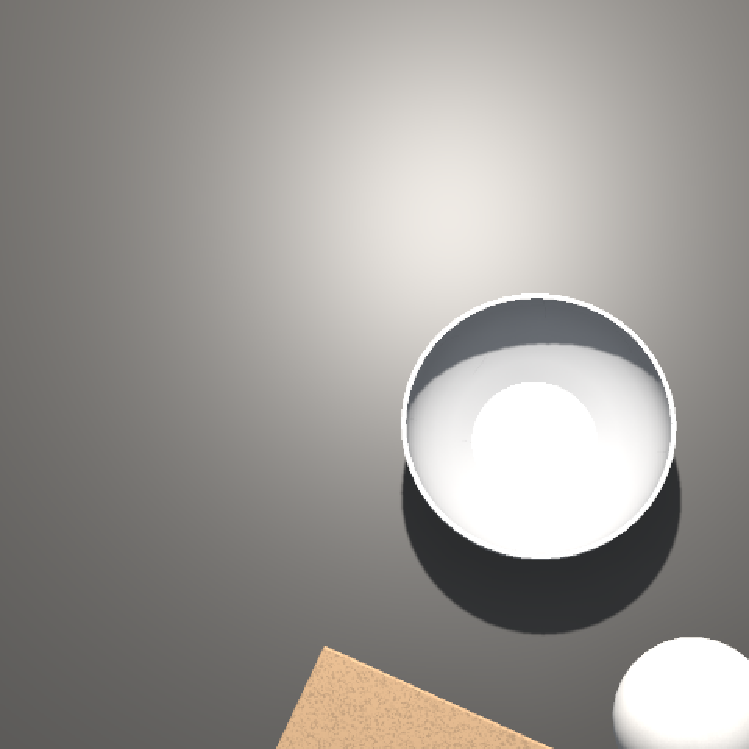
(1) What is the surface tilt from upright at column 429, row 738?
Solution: 90°
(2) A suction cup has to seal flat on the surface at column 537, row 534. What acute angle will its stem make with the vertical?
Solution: 37°
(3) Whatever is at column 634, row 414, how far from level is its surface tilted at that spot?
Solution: 39°
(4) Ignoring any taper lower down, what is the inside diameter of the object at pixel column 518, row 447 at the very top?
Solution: 0.116 metres
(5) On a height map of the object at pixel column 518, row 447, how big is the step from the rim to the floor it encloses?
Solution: 0.033 metres
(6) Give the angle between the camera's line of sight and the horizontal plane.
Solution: 71°
